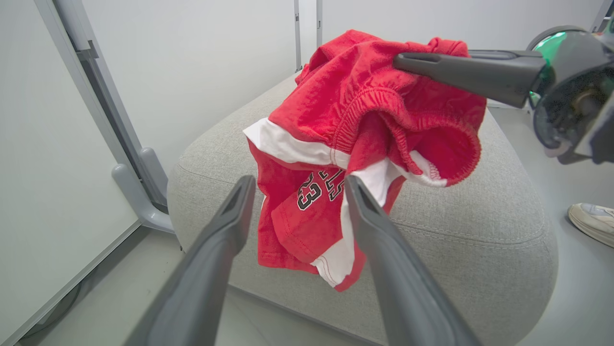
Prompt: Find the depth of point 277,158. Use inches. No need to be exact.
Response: 8 inches

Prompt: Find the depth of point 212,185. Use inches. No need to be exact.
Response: 13 inches

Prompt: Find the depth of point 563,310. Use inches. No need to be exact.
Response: 17 inches

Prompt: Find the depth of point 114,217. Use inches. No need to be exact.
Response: 22 inches

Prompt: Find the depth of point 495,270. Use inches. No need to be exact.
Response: 9 inches

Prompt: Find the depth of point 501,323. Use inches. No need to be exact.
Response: 9 inches

